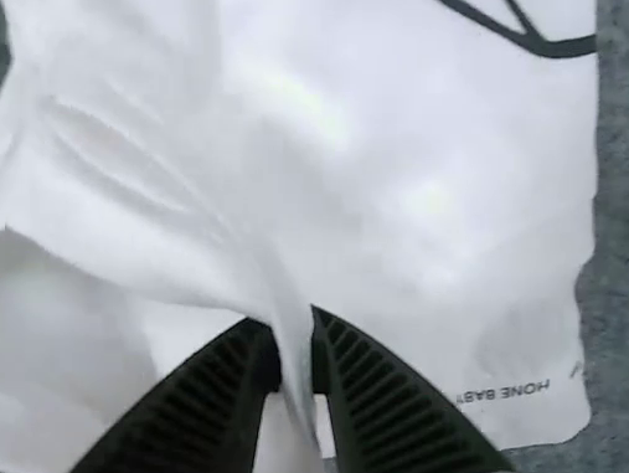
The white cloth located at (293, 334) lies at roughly 0.136 metres from the camera.
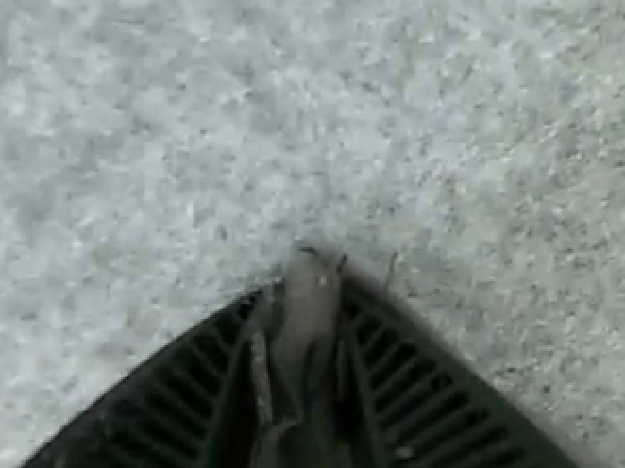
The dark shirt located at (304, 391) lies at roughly 0.122 metres from the camera.
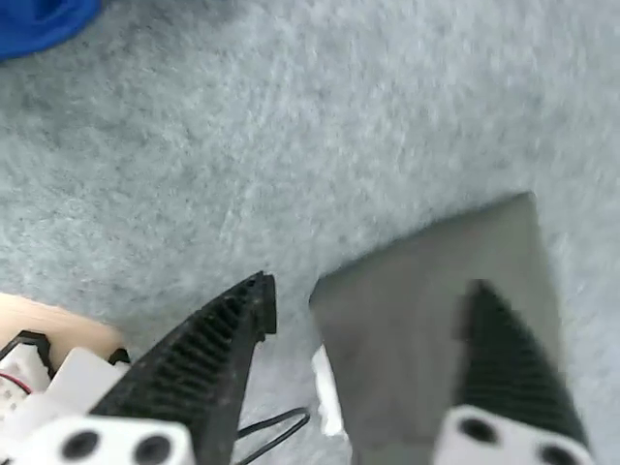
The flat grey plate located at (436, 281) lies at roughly 0.261 metres from the camera.
